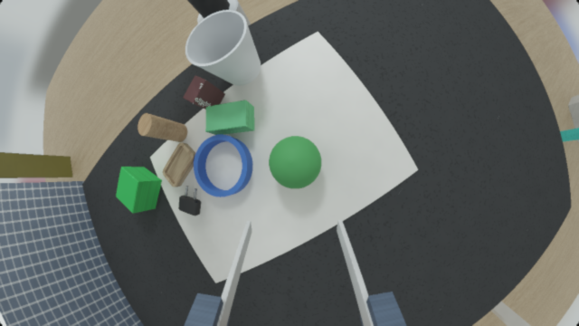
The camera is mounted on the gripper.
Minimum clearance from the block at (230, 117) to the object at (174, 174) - 0.049 meters
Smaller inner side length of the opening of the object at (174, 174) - 0.033 meters
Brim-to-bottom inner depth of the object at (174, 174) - 0.008 meters
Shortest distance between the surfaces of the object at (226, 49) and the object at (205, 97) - 0.012 meters
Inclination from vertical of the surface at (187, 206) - 90°
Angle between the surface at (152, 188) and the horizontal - 90°
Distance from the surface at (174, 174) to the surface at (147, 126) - 0.110 meters
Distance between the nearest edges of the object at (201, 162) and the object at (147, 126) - 0.050 meters
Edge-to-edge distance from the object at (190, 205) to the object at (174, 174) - 0.014 meters
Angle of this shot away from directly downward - 10°
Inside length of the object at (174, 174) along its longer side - 0.062 meters
